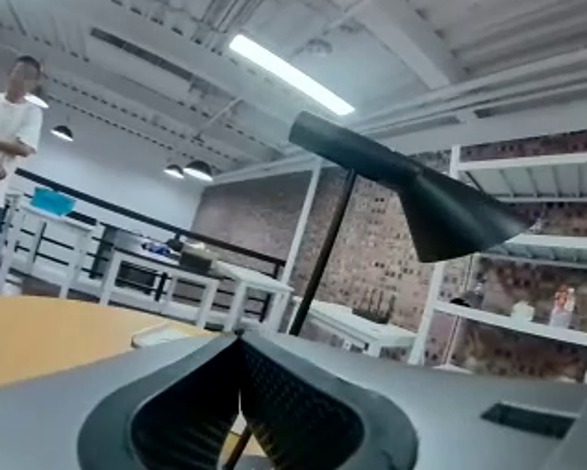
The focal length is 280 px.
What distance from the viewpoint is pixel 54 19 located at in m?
2.071

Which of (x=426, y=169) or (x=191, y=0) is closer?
(x=426, y=169)

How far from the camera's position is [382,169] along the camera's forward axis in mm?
315

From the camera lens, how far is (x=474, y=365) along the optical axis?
1782 millimetres

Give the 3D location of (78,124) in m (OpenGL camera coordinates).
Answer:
(-3.701, 1.833, -3.705)

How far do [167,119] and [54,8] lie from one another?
8.867 feet

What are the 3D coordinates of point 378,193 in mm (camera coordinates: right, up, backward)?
(887, 413, -2880)

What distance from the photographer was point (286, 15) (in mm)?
1936

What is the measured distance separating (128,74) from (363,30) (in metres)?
2.892

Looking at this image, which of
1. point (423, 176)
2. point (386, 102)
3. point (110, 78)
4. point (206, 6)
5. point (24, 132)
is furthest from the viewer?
point (110, 78)

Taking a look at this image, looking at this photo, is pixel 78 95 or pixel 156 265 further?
pixel 78 95

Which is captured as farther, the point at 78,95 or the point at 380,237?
the point at 78,95

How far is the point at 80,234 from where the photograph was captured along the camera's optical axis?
66.06 inches

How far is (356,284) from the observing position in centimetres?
280.6

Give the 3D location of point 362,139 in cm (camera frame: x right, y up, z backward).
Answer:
(8.3, 10.9, -31.7)

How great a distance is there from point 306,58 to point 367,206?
1640 mm

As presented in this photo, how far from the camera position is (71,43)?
2594 millimetres

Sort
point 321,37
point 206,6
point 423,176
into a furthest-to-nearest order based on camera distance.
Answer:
1. point 206,6
2. point 321,37
3. point 423,176

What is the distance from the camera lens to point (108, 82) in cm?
325.3

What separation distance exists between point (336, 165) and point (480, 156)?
67.68 inches

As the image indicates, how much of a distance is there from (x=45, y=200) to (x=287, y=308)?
2798mm

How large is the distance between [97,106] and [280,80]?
339.7 cm

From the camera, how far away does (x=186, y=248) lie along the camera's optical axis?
2.024 m
